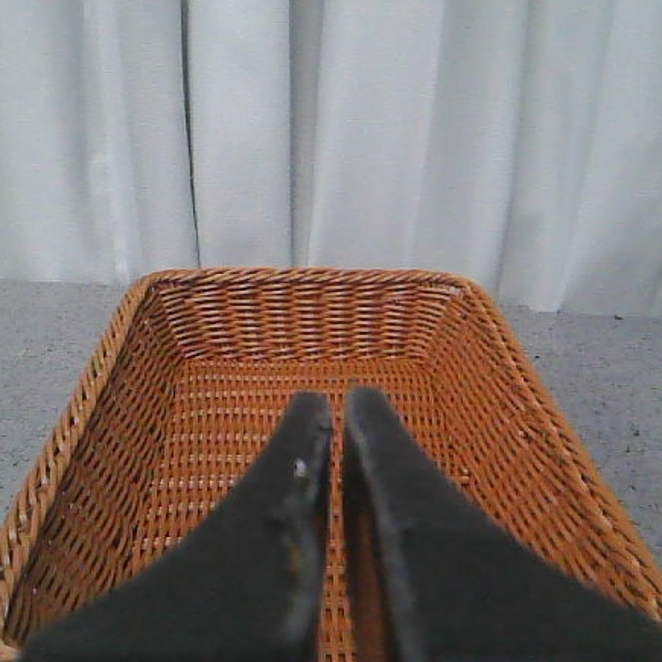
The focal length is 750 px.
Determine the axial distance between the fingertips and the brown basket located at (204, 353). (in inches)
14.7 inches more.

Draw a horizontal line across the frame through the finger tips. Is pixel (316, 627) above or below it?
In the frame, pixel (316, 627) is below the finger tips.

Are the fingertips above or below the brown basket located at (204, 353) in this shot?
In the shot, the fingertips are below the brown basket located at (204, 353).

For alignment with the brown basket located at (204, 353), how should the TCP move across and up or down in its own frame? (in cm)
Move 8.6 centimeters to the left and 16.9 centimeters down.

